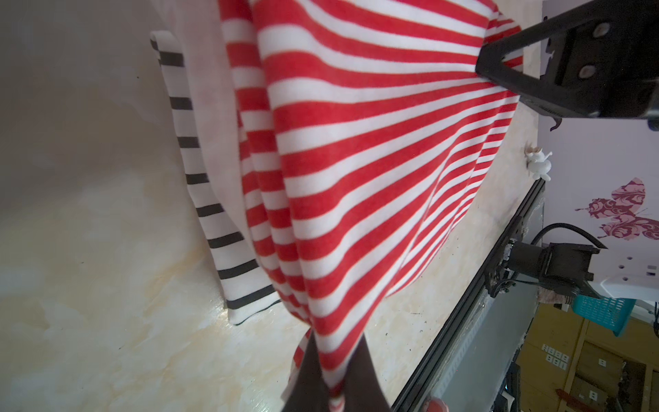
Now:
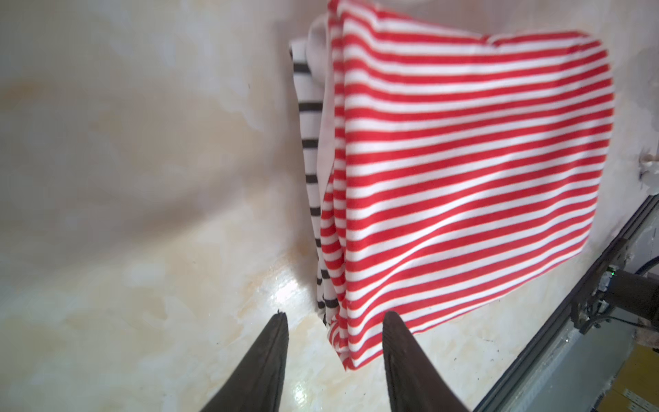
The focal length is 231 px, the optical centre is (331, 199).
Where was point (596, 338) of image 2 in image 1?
[507, 300]
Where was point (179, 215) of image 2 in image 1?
[58, 212]
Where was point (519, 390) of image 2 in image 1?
[448, 354]
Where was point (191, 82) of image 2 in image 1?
[63, 70]
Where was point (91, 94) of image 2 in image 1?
out of view
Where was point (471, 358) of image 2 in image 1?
[401, 331]
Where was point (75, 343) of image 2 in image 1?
out of view
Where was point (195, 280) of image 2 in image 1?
[85, 282]
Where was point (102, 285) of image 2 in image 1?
out of view
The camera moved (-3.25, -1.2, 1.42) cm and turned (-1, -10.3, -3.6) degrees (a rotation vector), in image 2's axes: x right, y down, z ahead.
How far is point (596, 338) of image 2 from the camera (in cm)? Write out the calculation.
Same point in image 1: (507, 300)
Lens distortion: small, but non-square pixels can throw off triangulation
Estimated depth: about 51.6 cm
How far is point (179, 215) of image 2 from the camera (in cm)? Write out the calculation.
Same point in image 1: (58, 212)
Lens distortion: small
Without the rotation = (58, 212) rotated by (1, 10.3, 3.6) degrees = (141, 193)
Disparity in x = 141 - 179 = -38 px
Pixels from centre = 141 - 331 = -190 px
Depth = (focal length * move right - pixels from centre * move ahead) / disparity = (231 * (-3.25) - (-190) * 1.42) / (-38) = (-750.75 - (-269.8)) / (-38) = -480.95 / (-38) = 12.7 cm
